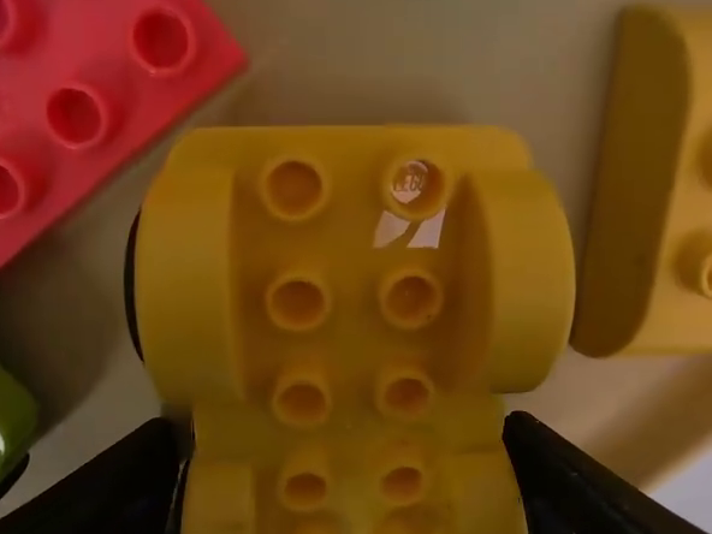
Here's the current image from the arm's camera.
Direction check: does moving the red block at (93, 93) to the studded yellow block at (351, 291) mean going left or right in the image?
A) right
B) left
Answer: A
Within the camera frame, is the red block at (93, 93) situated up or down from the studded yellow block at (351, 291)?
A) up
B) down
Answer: A
